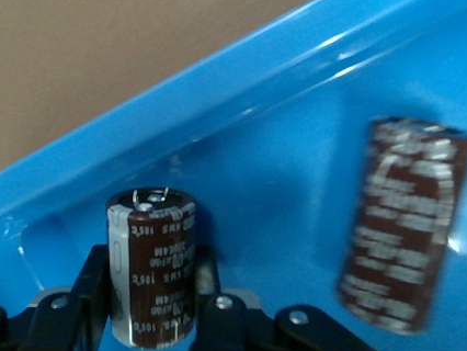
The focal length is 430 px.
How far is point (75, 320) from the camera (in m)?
0.109
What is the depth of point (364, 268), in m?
0.127
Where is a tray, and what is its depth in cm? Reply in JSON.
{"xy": [257, 129], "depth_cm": 15.0}
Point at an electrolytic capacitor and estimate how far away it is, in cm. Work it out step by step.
Location: (149, 218)
Opposite edges: (151, 188), (151, 348)
Span in the image = 348 - 188 = 160 px
Actual span ≈ 5.1 cm
Distance = focal length × actual span / span in the image = 430 × 5.1 / 160 = 13.7 cm
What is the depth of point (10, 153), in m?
0.175
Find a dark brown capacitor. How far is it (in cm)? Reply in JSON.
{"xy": [418, 158], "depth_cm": 11.5}
